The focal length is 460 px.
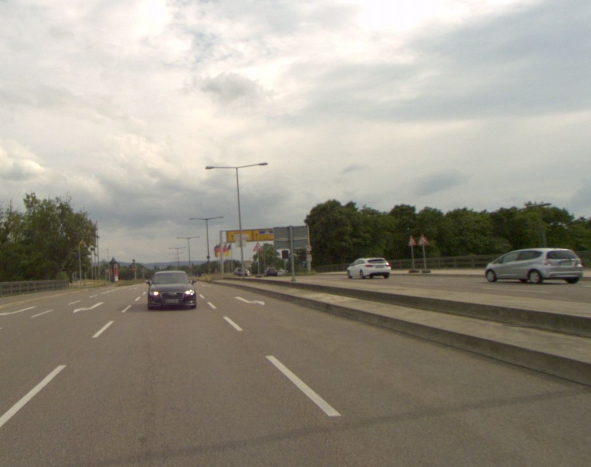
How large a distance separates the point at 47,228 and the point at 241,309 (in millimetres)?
34703

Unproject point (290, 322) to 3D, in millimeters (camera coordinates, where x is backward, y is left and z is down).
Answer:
(-13060, 262, 2489)

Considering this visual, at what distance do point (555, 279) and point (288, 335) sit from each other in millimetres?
14860

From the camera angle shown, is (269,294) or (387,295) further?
(269,294)

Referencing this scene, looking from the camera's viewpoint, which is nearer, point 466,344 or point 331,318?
point 466,344

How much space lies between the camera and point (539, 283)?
80.5 ft

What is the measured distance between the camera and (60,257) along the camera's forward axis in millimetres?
42743

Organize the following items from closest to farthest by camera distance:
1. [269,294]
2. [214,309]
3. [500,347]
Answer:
1. [500,347]
2. [214,309]
3. [269,294]

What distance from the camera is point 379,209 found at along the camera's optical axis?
85421mm

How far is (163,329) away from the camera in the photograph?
11.8 metres

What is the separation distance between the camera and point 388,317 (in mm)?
12018

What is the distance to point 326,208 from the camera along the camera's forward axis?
256 ft

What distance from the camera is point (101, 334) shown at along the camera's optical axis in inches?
415

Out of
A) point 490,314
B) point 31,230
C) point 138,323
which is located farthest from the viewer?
point 31,230

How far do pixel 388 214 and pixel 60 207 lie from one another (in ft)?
188

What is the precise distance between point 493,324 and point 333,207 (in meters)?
69.7

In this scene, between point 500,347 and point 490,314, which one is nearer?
point 500,347

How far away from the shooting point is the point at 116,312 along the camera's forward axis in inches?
623

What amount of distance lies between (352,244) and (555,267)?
56.7 m

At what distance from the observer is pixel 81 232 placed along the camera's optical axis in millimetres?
43456

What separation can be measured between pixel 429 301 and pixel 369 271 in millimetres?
20410

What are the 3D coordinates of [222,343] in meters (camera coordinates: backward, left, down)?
(-9.64, 1.60, 2.35)

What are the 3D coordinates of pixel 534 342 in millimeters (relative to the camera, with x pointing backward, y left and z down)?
(-8445, -3522, 1754)
